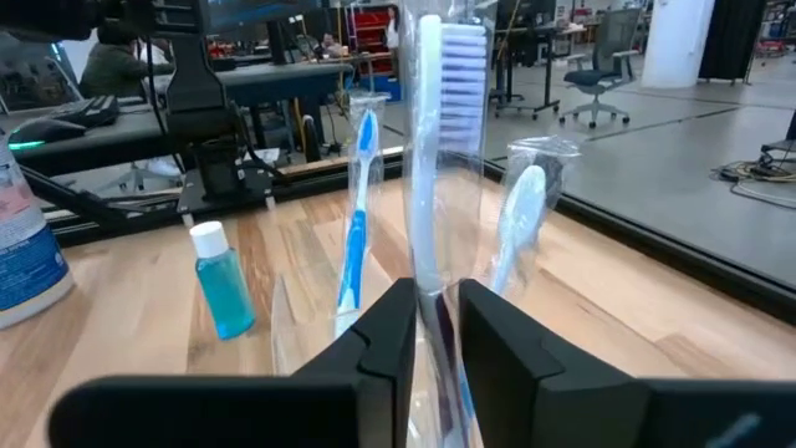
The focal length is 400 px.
If someone wants to set a spoon beside the blue bottle at (219,273) on the side opposite the gripper, which side, right or left, in the camera's view should they use?
A) left
B) right
Answer: A)
Which direction, right or left, would the blue bottle at (219,273) travel in this view if relocated to the gripper's other side?
A) right
B) left
Answer: A)
